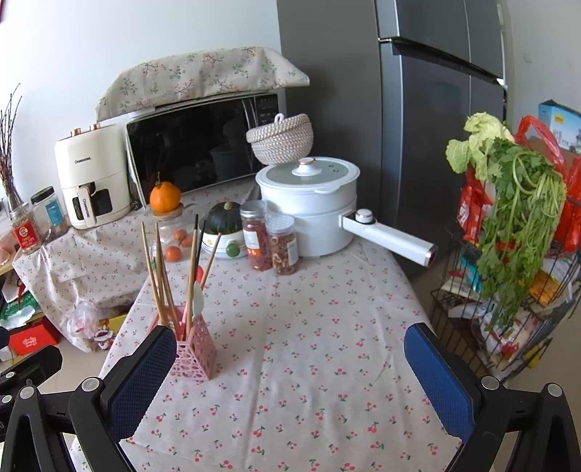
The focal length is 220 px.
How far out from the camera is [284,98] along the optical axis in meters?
1.02

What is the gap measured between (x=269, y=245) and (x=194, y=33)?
900 mm

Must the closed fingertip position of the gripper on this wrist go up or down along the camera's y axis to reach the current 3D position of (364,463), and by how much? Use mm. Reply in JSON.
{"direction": "down", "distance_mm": 231}

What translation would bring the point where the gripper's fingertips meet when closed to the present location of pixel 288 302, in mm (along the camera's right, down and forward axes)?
(-7, 78, 388)

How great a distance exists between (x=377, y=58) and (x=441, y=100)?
248 mm

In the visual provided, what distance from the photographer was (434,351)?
0.272ft

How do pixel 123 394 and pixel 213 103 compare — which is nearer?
pixel 123 394

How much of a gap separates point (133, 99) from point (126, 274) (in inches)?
21.07

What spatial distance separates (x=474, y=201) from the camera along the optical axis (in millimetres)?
431

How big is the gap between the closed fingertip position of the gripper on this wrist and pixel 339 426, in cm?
27.1

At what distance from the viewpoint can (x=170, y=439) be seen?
0.28 m

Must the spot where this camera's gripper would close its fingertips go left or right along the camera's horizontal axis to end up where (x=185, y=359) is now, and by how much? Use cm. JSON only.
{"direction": "left", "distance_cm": 15.6}

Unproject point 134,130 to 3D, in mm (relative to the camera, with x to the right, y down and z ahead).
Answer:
(-417, -302, 577)

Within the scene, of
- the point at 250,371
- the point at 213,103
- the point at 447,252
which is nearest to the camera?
the point at 250,371

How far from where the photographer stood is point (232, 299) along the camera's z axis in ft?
1.74

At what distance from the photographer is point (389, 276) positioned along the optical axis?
0.55m

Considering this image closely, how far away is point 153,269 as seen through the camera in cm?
37.2

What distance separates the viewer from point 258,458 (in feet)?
0.85

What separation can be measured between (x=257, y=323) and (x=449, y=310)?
44.0 centimetres

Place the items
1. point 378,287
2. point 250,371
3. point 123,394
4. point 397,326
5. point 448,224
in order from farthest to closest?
point 448,224, point 378,287, point 397,326, point 250,371, point 123,394

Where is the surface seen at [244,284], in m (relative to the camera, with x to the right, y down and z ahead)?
(-0.101, 0.087, 0.570)

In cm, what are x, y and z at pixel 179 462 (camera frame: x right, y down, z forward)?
(-14.9, 29.1, 24.6)

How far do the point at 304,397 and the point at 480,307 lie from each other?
0.39 m

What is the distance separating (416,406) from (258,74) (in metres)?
0.83

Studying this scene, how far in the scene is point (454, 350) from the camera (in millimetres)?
527

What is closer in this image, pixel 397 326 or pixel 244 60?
pixel 397 326

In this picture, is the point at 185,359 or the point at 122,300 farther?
the point at 122,300
